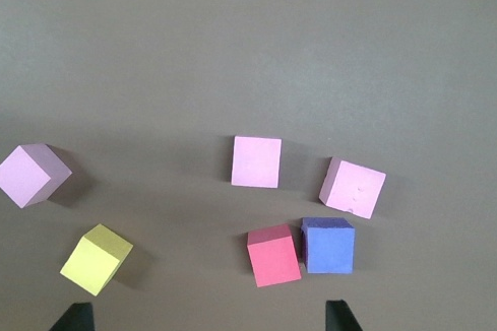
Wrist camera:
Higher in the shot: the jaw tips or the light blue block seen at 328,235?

The light blue block seen at 328,235

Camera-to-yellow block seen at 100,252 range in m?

0.519 meters

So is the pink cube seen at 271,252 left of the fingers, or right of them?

Right

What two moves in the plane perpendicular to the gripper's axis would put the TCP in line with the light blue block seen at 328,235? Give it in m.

0.132 meters to the right, 0.072 meters down

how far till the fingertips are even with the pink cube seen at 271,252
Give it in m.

0.338 meters

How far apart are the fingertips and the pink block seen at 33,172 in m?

0.429 meters

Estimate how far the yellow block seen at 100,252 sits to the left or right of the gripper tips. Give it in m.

0.167 meters to the left

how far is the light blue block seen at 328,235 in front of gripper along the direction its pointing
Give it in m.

0.335 meters

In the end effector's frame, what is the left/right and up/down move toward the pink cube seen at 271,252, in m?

0.059 meters to the right, 0.096 meters down

